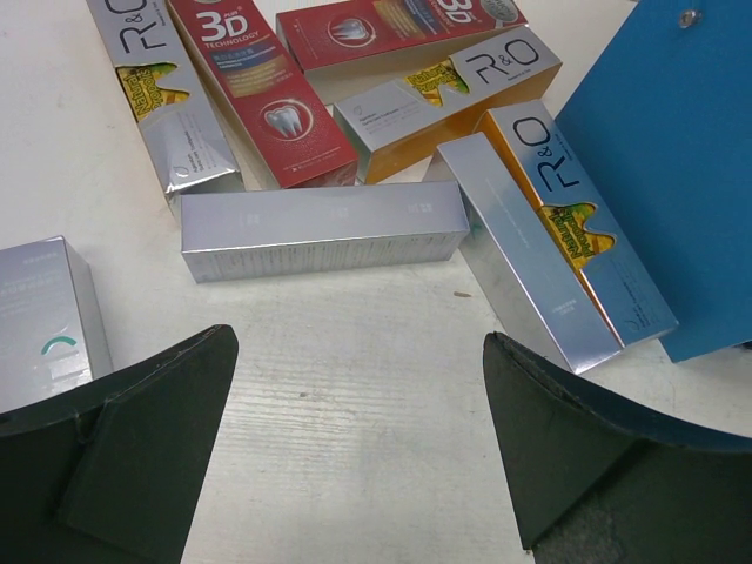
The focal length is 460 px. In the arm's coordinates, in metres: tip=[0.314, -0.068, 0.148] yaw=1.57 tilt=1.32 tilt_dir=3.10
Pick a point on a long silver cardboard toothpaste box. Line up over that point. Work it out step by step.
Long silver cardboard toothpaste box: at (303, 229)
Where the gripper would land: (330, 411)
Error right in the image ~ -0.022 m
Error up in the image ~ 0.093 m
Image right, in the arm's axes = (cos(yaw), sin(yaw)) = (cos(1.57), sin(1.57)) = (0.001, 1.000)
Image up, in the arm's axes = (-sin(yaw), cos(yaw)) = (-1.000, 0.001)
Move = error right * image right + error up * image up = -0.022 * (0.001, 1.000) + 0.093 * (-1.000, 0.001) = (-0.093, -0.022) m
Target = tip + move = (0.314, -0.068) + (-0.093, -0.022) = (0.221, -0.090) m
Length of the move = sqrt((-0.093)**2 + (-0.022)**2) = 0.096 m
Lined up to begin with (within 0.02 m)? 0.096 >= 0.02, so no
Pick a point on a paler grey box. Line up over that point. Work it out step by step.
Paler grey box: at (53, 341)
Where the gripper would land: (330, 411)
Error right in the image ~ -0.140 m
Error up in the image ~ 0.022 m
Image right, in the arm's axes = (cos(yaw), sin(yaw)) = (cos(1.57), sin(1.57)) = (0.001, 1.000)
Image up, in the arm's axes = (-sin(yaw), cos(yaw)) = (-1.000, 0.001)
Move = error right * image right + error up * image up = -0.140 * (0.001, 1.000) + 0.022 * (-1.000, 0.001) = (-0.022, -0.140) m
Target = tip + move = (0.314, -0.068) + (-0.022, -0.140) = (0.292, -0.208) m
Length of the move = sqrt((-0.022)**2 + (-0.140)**2) = 0.142 m
Lined up to begin with (within 0.02 m)? 0.142 >= 0.02, so no
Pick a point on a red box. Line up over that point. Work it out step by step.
Red box: at (299, 141)
Where the gripper would land: (330, 411)
Error right in the image ~ -0.030 m
Error up in the image ~ 0.159 m
Image right, in the arm's axes = (cos(yaw), sin(yaw)) = (cos(1.57), sin(1.57)) = (0.001, 1.000)
Image up, in the arm's axes = (-sin(yaw), cos(yaw)) = (-1.000, 0.001)
Move = error right * image right + error up * image up = -0.030 * (0.001, 1.000) + 0.159 * (-1.000, 0.001) = (-0.159, -0.030) m
Target = tip + move = (0.314, -0.068) + (-0.159, -0.030) = (0.155, -0.098) m
Length of the move = sqrt((-0.159)**2 + (-0.030)**2) = 0.162 m
Lined up to begin with (within 0.02 m)? 0.162 >= 0.02, so no
